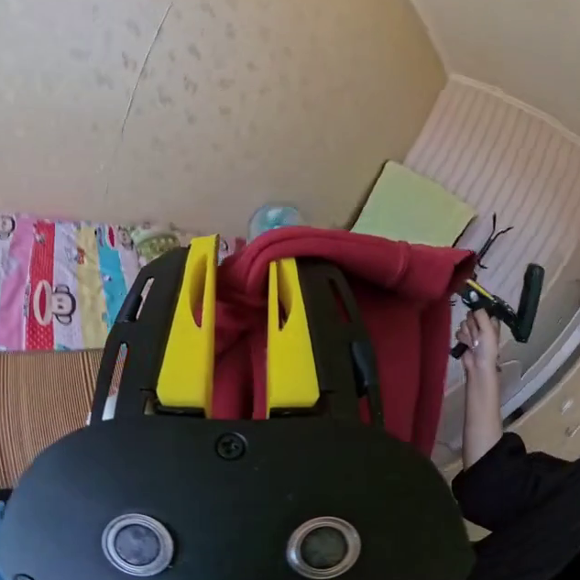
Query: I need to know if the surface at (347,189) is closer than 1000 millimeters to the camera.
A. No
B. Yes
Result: A
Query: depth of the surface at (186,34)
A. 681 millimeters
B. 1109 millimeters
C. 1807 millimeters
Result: A
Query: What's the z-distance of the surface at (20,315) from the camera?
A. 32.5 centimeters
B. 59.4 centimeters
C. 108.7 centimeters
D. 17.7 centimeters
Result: B
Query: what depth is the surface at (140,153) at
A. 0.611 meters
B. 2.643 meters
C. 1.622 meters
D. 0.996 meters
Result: D
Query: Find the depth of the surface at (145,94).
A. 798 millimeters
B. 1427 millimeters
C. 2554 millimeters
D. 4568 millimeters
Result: A
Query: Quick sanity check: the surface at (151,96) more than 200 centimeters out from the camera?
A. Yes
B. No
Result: B
